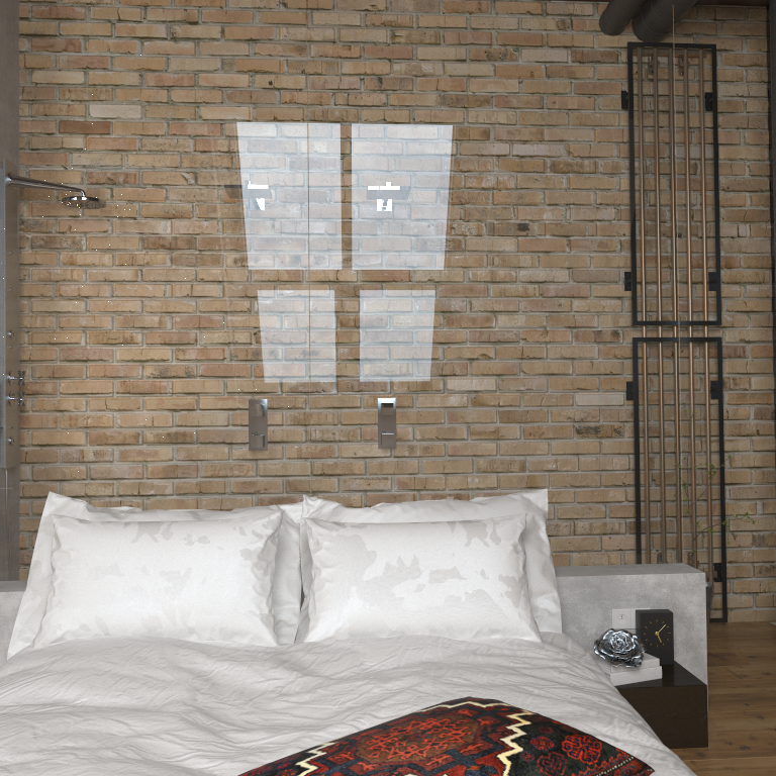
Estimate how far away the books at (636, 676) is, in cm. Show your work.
Edges: (610, 678), (662, 669)
Actual size ≈ 17.4 cm
Apparent size = √((662 - 610)² + (678 - 669)²) = 53 px
Focal length ≈ 900 px
Distance from the camera = focal length · actual size / apparent size = 900 · 17.4 / 53 = 295.5 cm
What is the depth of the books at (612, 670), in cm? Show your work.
Edges: (595, 662), (660, 665)
Actual size ≈ 21.9 cm
Apparent size = √((660 - 595)² + (665 - 662)²) = 65 px
Distance from the camera = focal length · actual size / apparent size = 900 · 21.9 / 65 = 303.2 cm
